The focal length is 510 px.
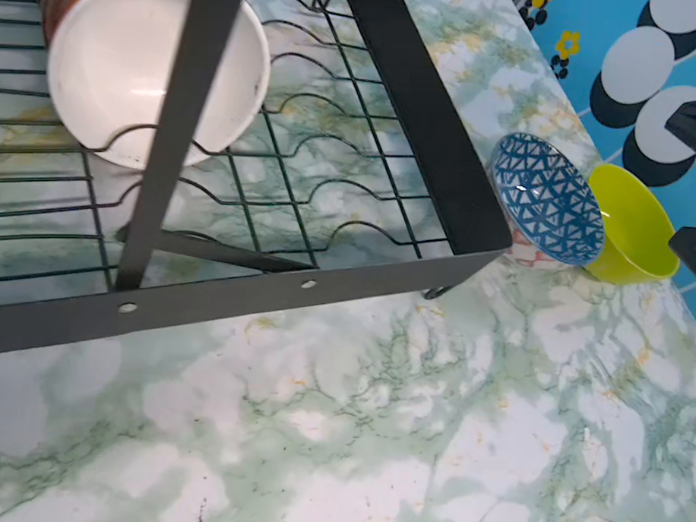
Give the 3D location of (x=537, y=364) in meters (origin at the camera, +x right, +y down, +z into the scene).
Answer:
(0.151, 0.080, 0.430)

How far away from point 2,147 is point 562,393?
43.3 centimetres

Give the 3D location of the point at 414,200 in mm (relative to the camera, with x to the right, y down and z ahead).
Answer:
(52, -45, 435)

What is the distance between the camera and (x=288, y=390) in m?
0.307

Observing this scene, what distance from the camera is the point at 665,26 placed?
2.086ft

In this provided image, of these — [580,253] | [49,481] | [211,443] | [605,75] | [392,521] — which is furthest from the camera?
[605,75]

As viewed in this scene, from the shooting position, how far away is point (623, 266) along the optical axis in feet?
1.548

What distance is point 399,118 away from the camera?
439 mm

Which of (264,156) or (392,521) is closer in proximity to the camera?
(392,521)

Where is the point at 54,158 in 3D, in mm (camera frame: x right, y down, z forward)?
(-178, -58, 294)

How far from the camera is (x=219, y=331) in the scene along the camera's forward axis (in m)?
0.303

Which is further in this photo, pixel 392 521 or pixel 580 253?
pixel 580 253

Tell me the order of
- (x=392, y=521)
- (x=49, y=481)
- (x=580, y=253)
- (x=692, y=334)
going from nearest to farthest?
(x=49, y=481) < (x=392, y=521) < (x=580, y=253) < (x=692, y=334)

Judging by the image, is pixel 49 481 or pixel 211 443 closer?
pixel 49 481

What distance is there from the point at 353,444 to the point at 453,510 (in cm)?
7.8

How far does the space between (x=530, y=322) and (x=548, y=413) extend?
7.3 centimetres

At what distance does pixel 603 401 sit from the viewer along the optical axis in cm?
44.9

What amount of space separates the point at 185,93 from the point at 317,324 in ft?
0.721

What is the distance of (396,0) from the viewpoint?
440mm

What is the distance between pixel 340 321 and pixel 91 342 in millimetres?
161

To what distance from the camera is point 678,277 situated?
620 mm

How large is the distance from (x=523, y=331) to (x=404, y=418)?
0.490ft

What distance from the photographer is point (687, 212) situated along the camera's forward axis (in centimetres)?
63.8
